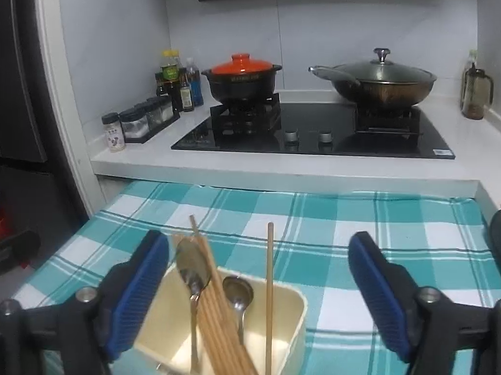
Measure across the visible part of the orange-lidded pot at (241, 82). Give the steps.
Actual size ≈ 21.3 cm
Edge pixels: (207, 70), (274, 90)
Size in the image = √((274 - 207)² + (90 - 70)²) = 70 px
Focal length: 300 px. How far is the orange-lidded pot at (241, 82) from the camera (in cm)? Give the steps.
Distance = focal length × actual size / size in the image = 300 × 21.3 / 70 = 91.3 cm
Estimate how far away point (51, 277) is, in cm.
43.8
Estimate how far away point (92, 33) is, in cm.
76.4
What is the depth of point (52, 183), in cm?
83.0
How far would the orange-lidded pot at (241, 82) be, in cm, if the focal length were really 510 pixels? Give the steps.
Distance = focal length × actual size / size in the image = 510 × 21.3 / 70 = 155.2 cm
